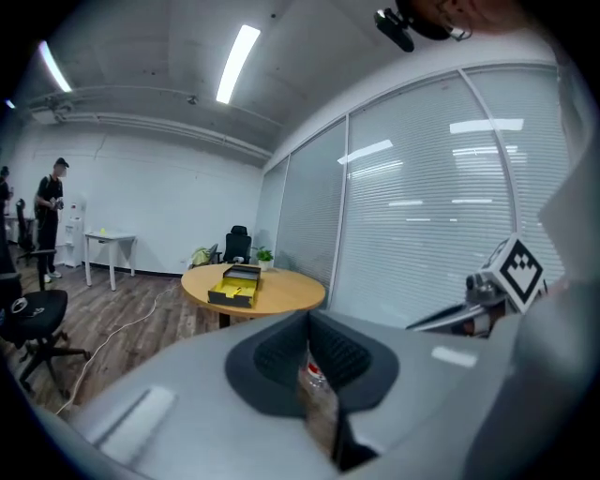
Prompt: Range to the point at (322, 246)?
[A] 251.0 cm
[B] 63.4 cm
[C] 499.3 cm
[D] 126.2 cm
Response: [D]

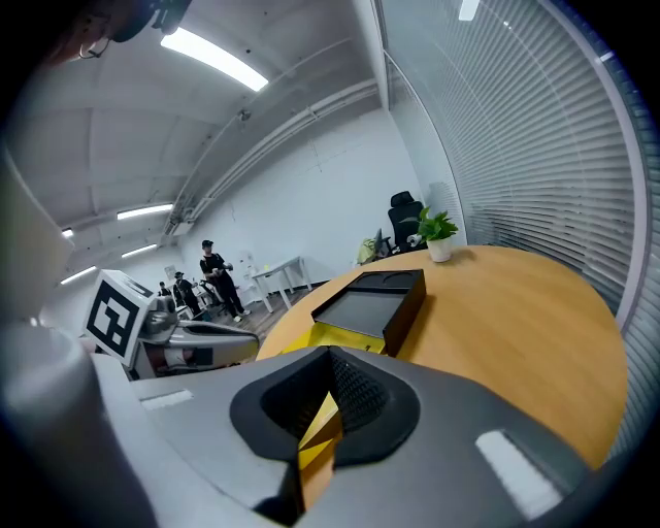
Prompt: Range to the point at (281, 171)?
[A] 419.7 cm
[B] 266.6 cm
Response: [B]

